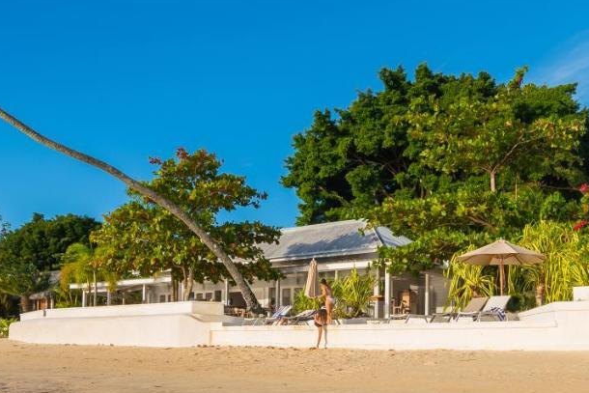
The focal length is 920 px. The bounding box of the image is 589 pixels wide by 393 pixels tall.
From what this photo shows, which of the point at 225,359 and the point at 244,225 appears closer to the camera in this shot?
the point at 225,359

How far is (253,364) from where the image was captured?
16217 millimetres

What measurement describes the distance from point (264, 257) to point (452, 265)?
8640 mm

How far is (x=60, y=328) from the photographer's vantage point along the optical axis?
89.5ft

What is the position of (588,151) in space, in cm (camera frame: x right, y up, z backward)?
(1141, 175, -3473)

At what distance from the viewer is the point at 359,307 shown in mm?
22401

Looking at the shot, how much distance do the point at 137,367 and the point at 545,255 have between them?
8.41 meters

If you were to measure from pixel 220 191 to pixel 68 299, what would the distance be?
14.0 meters

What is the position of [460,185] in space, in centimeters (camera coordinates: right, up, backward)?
(475, 30, -2601)

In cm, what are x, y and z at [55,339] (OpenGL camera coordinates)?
(-684, -411, -2742)

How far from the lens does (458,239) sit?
20873 mm

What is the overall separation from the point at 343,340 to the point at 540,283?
4.41 meters

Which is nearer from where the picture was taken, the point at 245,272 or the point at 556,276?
the point at 556,276

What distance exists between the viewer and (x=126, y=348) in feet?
75.0

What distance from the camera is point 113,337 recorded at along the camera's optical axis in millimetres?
25052

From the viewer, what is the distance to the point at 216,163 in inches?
1016

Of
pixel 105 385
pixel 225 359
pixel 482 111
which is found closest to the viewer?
pixel 105 385

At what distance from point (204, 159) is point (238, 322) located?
18.5 ft

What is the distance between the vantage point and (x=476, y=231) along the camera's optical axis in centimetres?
2175

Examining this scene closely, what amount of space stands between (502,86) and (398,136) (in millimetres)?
5203

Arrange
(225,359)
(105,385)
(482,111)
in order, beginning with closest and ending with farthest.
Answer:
(105,385), (225,359), (482,111)

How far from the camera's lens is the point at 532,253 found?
1819 centimetres

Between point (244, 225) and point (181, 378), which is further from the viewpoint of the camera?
point (244, 225)
